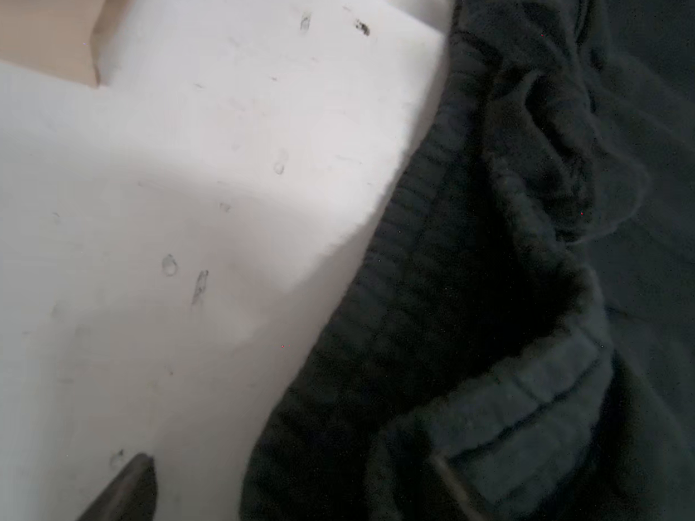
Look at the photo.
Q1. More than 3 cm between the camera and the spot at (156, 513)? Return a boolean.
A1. True

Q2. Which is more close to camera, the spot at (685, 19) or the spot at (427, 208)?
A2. The spot at (427, 208)

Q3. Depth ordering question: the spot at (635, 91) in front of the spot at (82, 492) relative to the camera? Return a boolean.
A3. False

